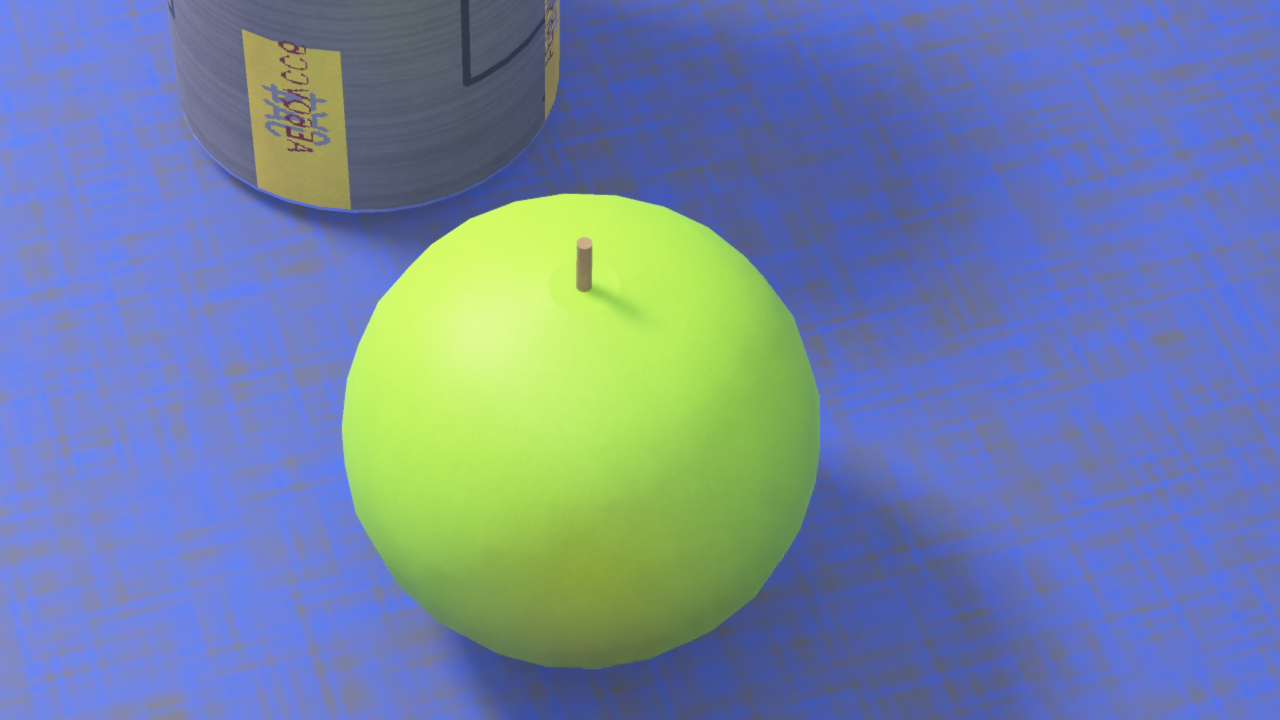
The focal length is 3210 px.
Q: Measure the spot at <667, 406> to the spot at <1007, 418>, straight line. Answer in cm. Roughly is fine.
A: 11 centimetres
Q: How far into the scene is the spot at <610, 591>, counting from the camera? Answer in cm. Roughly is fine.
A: 50 centimetres
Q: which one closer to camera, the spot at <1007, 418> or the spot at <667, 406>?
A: the spot at <667, 406>
